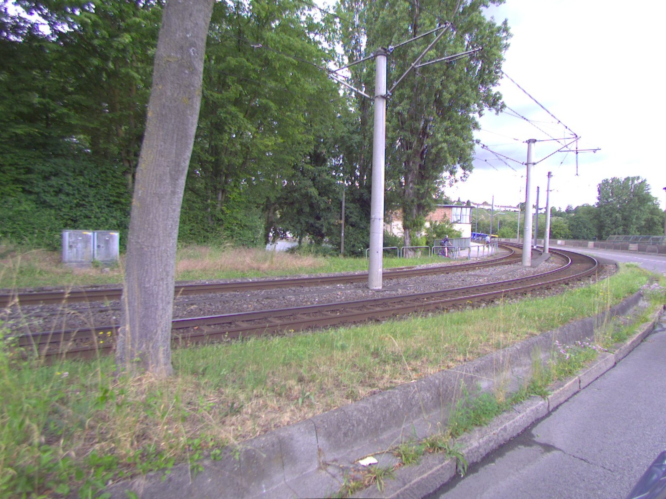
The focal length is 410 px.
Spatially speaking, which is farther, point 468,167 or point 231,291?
point 468,167

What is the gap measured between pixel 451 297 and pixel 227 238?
11459 mm

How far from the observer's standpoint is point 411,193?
2789 centimetres

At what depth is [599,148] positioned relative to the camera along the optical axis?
19.8 metres

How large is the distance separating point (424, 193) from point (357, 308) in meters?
20.0

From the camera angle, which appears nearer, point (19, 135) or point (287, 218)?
point (19, 135)

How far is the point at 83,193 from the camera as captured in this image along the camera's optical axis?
14997mm

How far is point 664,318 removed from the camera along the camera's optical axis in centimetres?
823

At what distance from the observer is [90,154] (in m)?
15.4

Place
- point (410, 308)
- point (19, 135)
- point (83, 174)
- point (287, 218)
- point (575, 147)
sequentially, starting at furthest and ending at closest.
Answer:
point (287, 218)
point (575, 147)
point (83, 174)
point (19, 135)
point (410, 308)

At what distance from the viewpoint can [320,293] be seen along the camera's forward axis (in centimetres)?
1038

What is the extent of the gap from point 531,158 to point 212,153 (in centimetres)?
1621

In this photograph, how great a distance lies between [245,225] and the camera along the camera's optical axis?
64.8 feet

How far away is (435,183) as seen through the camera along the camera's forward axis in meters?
25.8

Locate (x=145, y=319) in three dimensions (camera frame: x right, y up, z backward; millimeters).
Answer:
(-3240, -1173, -7269)

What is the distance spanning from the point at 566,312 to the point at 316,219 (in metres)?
21.7

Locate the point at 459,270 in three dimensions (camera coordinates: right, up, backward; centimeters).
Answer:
(560, -88, -1807)

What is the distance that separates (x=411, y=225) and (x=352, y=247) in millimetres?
4412

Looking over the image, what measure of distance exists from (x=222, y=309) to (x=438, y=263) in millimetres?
16260

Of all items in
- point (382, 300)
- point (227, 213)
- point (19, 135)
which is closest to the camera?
point (382, 300)

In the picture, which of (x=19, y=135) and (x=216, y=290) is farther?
(x=19, y=135)

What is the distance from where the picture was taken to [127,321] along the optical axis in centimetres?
705

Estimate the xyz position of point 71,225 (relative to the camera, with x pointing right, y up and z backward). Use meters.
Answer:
(-9.28, 0.83, -14.97)
